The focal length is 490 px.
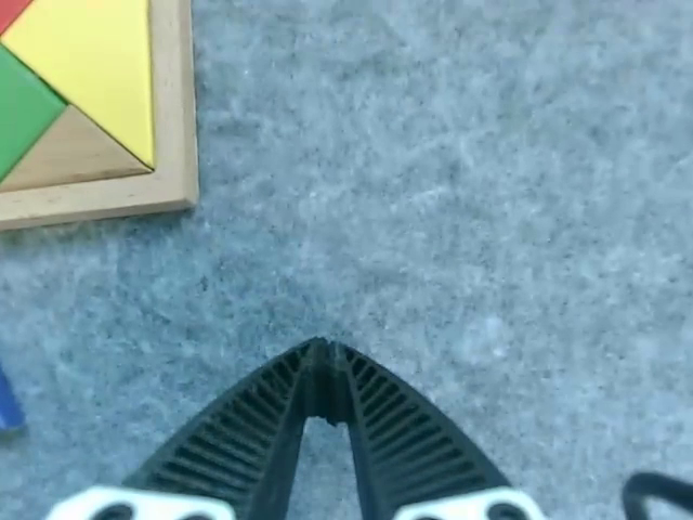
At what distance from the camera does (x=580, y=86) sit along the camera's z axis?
5.57 inches

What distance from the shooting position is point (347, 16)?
153 mm

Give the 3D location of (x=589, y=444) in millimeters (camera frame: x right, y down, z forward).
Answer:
(60, 48, 127)

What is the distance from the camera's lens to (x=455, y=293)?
13.6 centimetres

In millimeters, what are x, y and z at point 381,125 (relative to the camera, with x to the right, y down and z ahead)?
(7, -40, 146)

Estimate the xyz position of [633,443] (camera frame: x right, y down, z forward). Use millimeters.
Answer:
(71, 47, 126)

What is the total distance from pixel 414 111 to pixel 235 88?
0.184 ft

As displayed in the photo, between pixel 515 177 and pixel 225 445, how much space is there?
103 mm

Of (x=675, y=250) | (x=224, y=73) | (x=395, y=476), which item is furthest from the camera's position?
(x=224, y=73)

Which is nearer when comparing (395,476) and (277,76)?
(395,476)

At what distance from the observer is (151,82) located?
0.146 metres

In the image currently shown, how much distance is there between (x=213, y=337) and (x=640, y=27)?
0.153 m

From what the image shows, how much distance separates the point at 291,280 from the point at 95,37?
96 millimetres

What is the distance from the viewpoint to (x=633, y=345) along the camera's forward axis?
0.130m

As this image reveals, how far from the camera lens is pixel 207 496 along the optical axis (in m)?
0.078

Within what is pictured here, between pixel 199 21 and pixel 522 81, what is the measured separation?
103 millimetres

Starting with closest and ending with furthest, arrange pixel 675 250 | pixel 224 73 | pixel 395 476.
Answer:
1. pixel 395 476
2. pixel 675 250
3. pixel 224 73

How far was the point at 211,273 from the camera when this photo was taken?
0.144m

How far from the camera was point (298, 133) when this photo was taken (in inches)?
5.83

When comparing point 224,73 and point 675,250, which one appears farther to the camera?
point 224,73

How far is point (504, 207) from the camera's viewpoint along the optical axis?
0.139 metres

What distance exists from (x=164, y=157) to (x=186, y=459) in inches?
3.57
